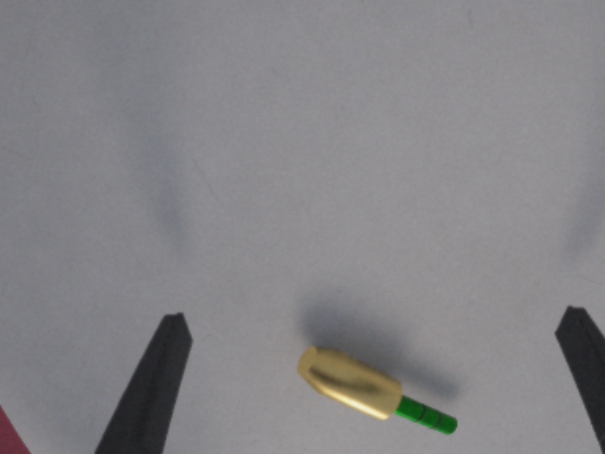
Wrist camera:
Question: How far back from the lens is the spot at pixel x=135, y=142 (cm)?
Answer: Approx. 8.8 cm

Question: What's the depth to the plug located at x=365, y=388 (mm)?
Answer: Approx. 109 mm

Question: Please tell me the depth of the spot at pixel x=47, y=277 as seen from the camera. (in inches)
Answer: Approx. 4.5 in

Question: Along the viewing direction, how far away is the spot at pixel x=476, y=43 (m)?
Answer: Approx. 0.070 m

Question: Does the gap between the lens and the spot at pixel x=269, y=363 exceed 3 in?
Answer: Yes

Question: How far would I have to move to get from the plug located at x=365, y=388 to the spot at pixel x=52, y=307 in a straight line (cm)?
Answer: Approx. 9.8 cm

